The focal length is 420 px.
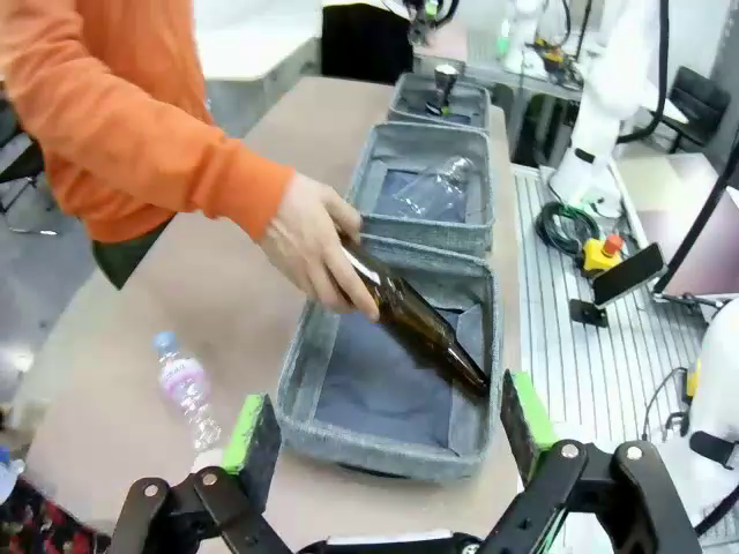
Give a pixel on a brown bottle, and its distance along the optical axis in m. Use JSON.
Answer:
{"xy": [416, 328], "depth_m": 0.490}

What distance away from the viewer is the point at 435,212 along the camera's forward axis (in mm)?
705

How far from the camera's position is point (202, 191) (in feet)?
1.16

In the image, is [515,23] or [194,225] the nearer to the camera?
[194,225]

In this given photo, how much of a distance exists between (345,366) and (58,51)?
1.670 feet

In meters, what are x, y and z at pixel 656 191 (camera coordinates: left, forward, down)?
(-0.809, 0.968, -0.262)

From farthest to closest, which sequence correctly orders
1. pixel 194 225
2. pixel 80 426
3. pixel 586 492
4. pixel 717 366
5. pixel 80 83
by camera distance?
pixel 194 225
pixel 80 426
pixel 80 83
pixel 717 366
pixel 586 492

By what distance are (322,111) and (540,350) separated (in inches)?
29.49

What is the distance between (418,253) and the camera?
22.05 inches

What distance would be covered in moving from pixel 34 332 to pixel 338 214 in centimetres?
185.1

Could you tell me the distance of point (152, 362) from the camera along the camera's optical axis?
49.6cm

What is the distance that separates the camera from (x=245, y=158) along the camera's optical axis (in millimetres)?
360

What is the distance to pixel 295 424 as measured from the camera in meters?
0.37

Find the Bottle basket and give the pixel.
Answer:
(300,391)

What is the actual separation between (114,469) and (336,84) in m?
1.09

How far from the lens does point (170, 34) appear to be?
0.52 m

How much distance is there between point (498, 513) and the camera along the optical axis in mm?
401

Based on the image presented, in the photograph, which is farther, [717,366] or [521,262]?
[521,262]

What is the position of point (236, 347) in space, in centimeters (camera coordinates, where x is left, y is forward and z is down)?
(17.4, 52.4, 8.4)
